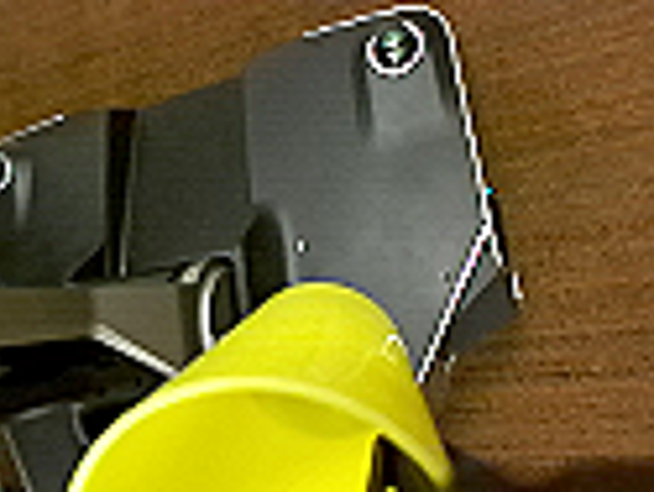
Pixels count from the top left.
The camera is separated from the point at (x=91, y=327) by 34 centimetres.
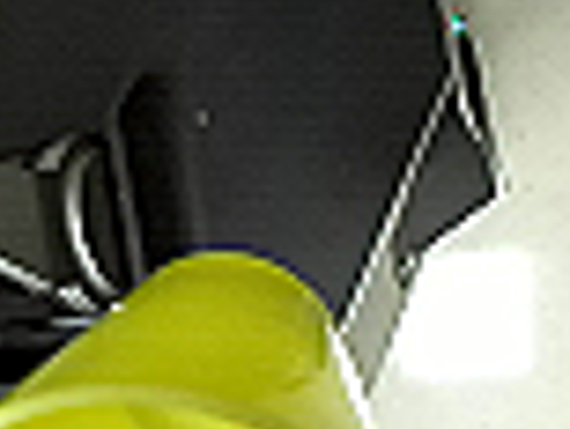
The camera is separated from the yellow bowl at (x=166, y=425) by 16 centimetres.
